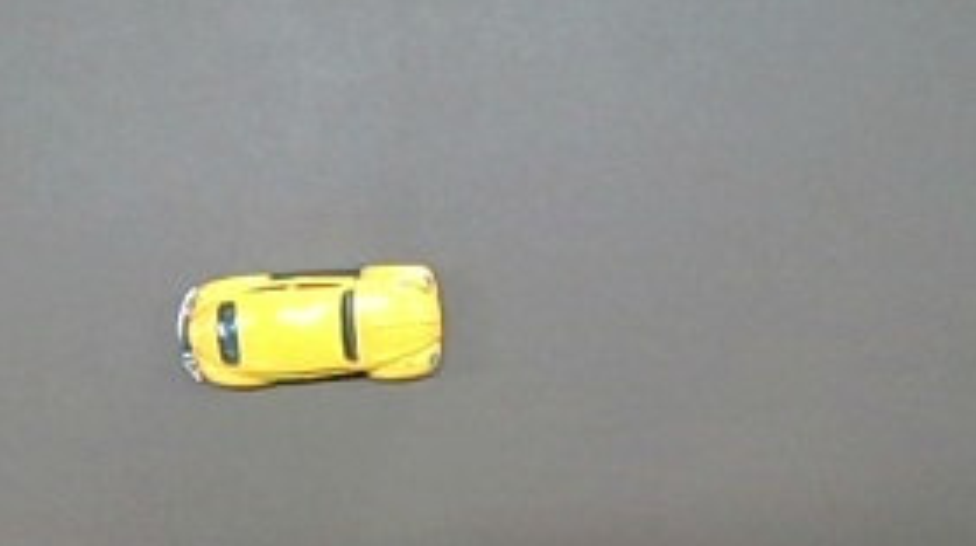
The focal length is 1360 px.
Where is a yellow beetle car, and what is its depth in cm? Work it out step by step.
Location: (281, 327)
Opposite edges: (179, 333), (441, 321)
Size in pixels = √((441 - 179)² + (333 - 321)²) = 262 px
True size ≈ 10.8 cm
Distance = focal length · true size / size in pixels = 1360 · 10.8 / 262 = 56.1 cm
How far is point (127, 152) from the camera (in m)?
0.579
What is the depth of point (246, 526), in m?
0.595
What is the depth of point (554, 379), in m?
0.583
